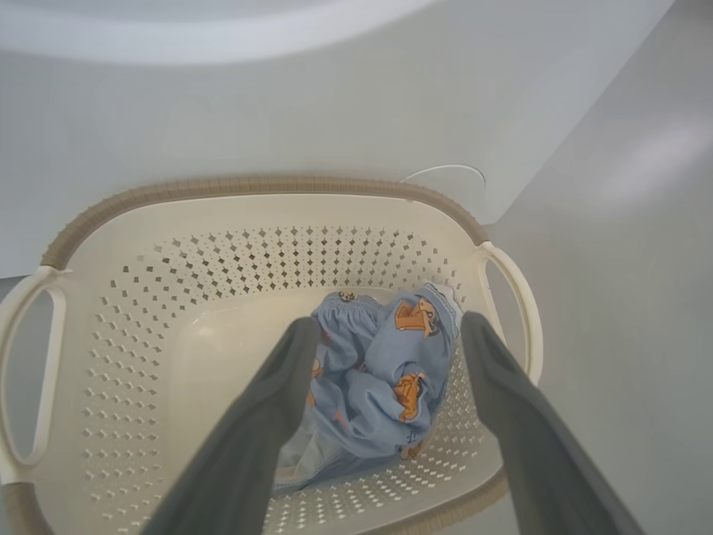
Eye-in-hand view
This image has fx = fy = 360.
1. Which one's nearer, point (610,455) or point (372,73)?
point (372,73)
2. How far from the camera would you say the clothes @ (377,386) is? (Unit: millimetres) Leave out the unit.
243
3. depth of point (156,325)
(Unit: millimetres) Leave out the unit.
326
4. Which would the camera see as farther away: point (93,481) or point (454,283)?
point (454,283)
5. Say the depth of point (368,342). (Unit: millimetres) Leave out the unit.
313
6. How far back from the lens is point (114,389)? (Unit: millimetres) Leave out the unit.
268
7. What is the true 3D distance from the clothes @ (377,386) to point (372,73)? (Unit: millimetres) Leave out the unit.
201
